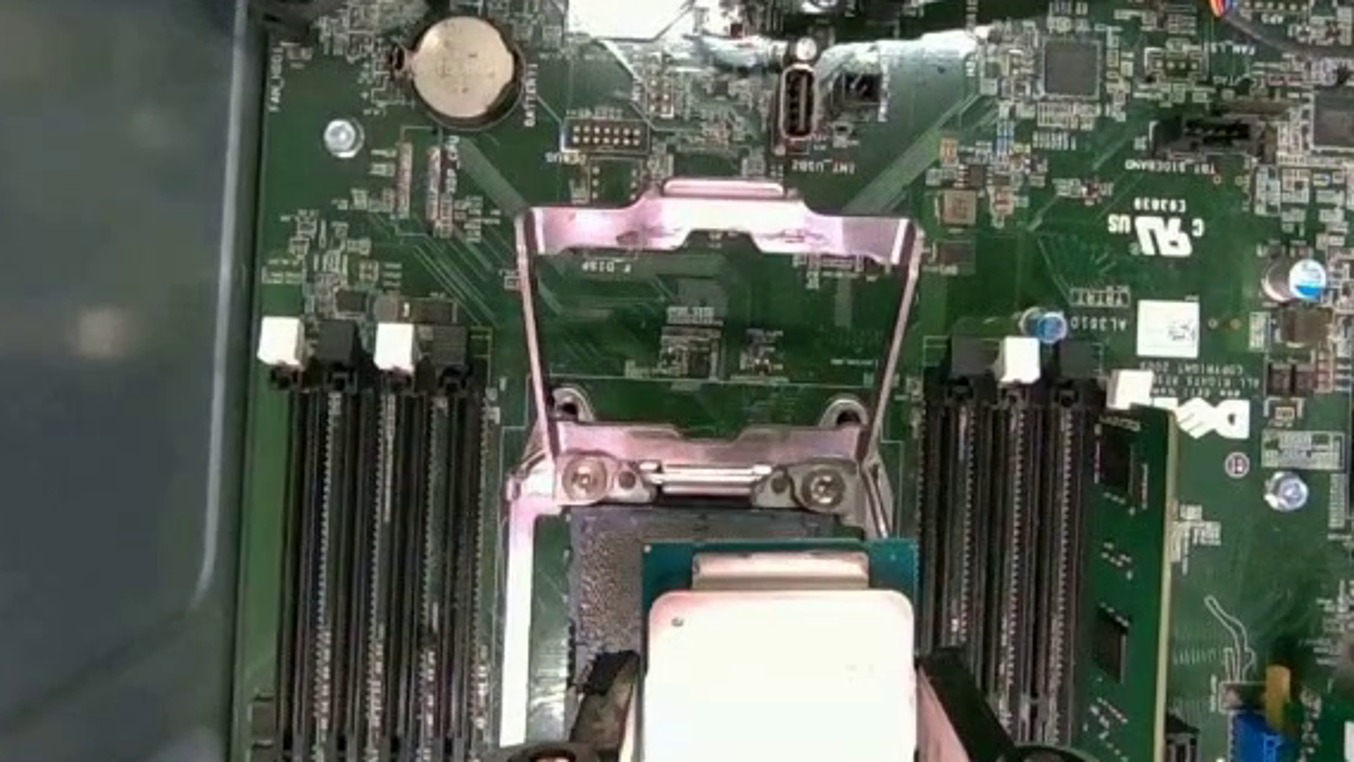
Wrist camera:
How wide is the round silver coin battery where the fingers would close on it? In cm, please. Number only.
2.0
How far off is the round silver coin battery from whoever took this picture? In cm, please. Number only.
18.2
Which object, the square metal-framed socket or the cpu, has more distance to the camera?
square metal-framed socket
dist the round silver coin battery at (462, 72) to the square metal-framed socket at (588, 598)? In cm, please. Number only.
10.5
